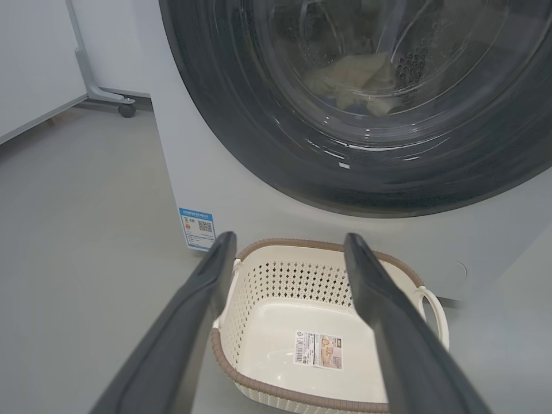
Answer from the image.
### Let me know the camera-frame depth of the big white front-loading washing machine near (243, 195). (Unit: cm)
Roughly 46.2 cm.

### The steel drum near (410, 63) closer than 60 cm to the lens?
Yes.

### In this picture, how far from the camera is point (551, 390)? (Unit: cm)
Roughly 42.4 cm.

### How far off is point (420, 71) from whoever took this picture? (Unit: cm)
Roughly 31.9 cm.

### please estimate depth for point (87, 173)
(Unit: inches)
Roughly 33.2 in.

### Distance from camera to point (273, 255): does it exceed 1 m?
No.

